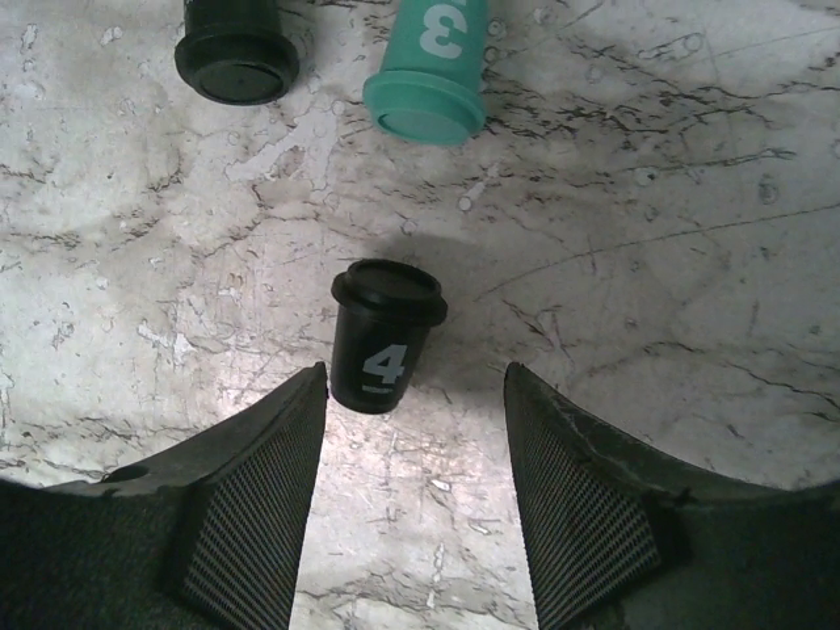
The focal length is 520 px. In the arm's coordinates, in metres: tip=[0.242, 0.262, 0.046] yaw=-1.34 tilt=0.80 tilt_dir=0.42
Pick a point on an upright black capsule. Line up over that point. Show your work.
Upright black capsule: at (381, 335)
Going straight down, the gripper lands at: (411, 372)
Offset right in the picture ≈ -0.007 m
Offset up in the picture ≈ 0.013 m
Picture right, in the arm's axes = (cos(yaw), sin(yaw)) = (cos(-1.34), sin(-1.34)) = (0.229, -0.973)
Picture up, in the arm's axes = (-sin(yaw), cos(yaw)) = (0.973, 0.229)
Move = offset right · picture right + offset up · picture up = -0.007 · (0.229, -0.973) + 0.013 · (0.973, 0.229) = (0.011, 0.010) m
Goal = tip + move = (0.242, 0.262) + (0.011, 0.010) = (0.253, 0.272) m
Length of the move = √(0.011² + 0.010²) = 0.015 m
Lined up to begin with (within 0.02 m)? 0.015 < 0.02, so yes
